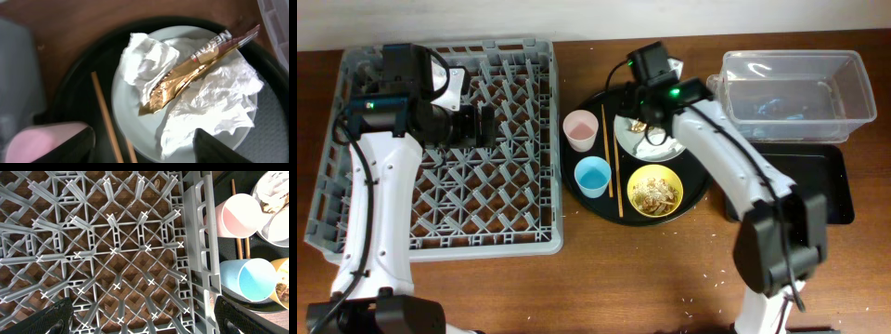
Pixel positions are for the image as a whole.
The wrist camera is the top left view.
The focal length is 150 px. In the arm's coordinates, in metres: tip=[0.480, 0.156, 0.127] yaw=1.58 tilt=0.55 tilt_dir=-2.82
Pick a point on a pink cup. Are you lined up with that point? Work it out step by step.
Pink cup: at (27, 145)
Spot straight below the gripper: (159, 112)
Error right in the picture ≈ -0.152 m
Error up in the picture ≈ -0.036 m
Picture right, in the arm's axes = (cos(yaw), sin(yaw)) = (cos(1.58), sin(1.58)) = (-0.009, 1.000)
Picture up, in the arm's axes = (-sin(yaw), cos(yaw)) = (-1.000, -0.009)
Move = error right · picture right + error up · picture up = -0.152 · (-0.009, 1.000) + (-0.036) · (-1.000, -0.009) = (0.037, -0.152) m
New position = tip + move = (0.480, 0.156) + (0.037, -0.152) = (0.517, 0.004) m
Length of the move = √(0.037² + (-0.152)²) = 0.156 m
Lined up (within 0.02 m)? 0.156 ≥ 0.02, so no
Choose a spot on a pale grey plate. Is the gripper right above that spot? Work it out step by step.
Pale grey plate: at (137, 133)
Spot straight below the gripper: (159, 112)
Error right in the picture ≈ -0.032 m
Error up in the picture ≈ -0.032 m
Picture right, in the arm's axes = (cos(yaw), sin(yaw)) = (cos(1.58), sin(1.58)) = (-0.009, 1.000)
Picture up, in the arm's axes = (-sin(yaw), cos(yaw)) = (-1.000, -0.009)
Move = error right · picture right + error up · picture up = -0.032 · (-0.009, 1.000) + (-0.032) · (-1.000, -0.009) = (0.032, -0.032) m
New position = tip + move = (0.480, 0.156) + (0.032, -0.032) = (0.512, 0.124) m
Length of the move = √(0.032² + (-0.032)²) = 0.045 m
Lined up (within 0.02 m)? 0.045 ≥ 0.02, so no
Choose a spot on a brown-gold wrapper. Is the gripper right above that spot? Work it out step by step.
Brown-gold wrapper: at (189, 68)
Spot straight below the gripper: (159, 112)
Error right in the picture ≈ 0.041 m
Error up in the picture ≈ 0.060 m
Picture right, in the arm's axes = (cos(yaw), sin(yaw)) = (cos(1.58), sin(1.58)) = (-0.009, 1.000)
Picture up, in the arm's axes = (-sin(yaw), cos(yaw)) = (-1.000, -0.009)
Move = error right · picture right + error up · picture up = 0.041 · (-0.009, 1.000) + 0.060 · (-1.000, -0.009) = (-0.060, 0.040) m
New position = tip + move = (0.480, 0.156) + (-0.060, 0.040) = (0.420, 0.196) m
Length of the move = √((-0.060)² + 0.040²) = 0.072 m
Lined up (within 0.02 m)? 0.072 ≥ 0.02, so no
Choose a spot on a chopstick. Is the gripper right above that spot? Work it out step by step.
Chopstick: at (104, 115)
Spot straight below the gripper: (159, 112)
Error right in the picture ≈ -0.088 m
Error up in the picture ≈ -0.007 m
Picture right, in the arm's axes = (cos(yaw), sin(yaw)) = (cos(1.58), sin(1.58)) = (-0.009, 1.000)
Picture up, in the arm's axes = (-sin(yaw), cos(yaw)) = (-1.000, -0.009)
Move = error right · picture right + error up · picture up = -0.088 · (-0.009, 1.000) + (-0.007) · (-1.000, -0.009) = (0.008, -0.088) m
New position = tip + move = (0.480, 0.156) + (0.008, -0.088) = (0.488, 0.068) m
Length of the move = √(0.008² + (-0.088)²) = 0.088 m
Lined up (within 0.02 m)? 0.088 ≥ 0.02, so no
